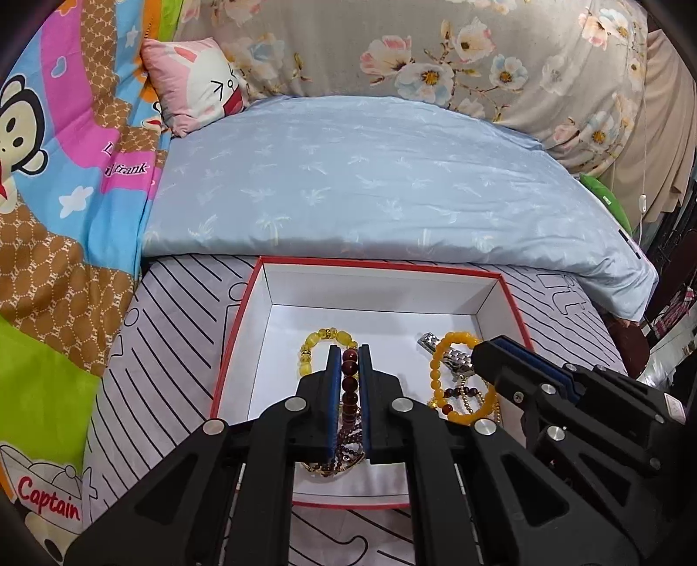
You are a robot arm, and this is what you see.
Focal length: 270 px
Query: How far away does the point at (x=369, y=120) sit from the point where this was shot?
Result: about 664 millimeters
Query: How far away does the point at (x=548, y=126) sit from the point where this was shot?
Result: about 743 millimeters
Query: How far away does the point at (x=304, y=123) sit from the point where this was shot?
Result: about 601 millimeters
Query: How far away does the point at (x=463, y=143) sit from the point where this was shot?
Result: about 649 millimeters
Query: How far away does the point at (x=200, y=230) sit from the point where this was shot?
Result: about 284 millimeters
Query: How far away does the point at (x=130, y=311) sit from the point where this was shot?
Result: about 237 millimeters
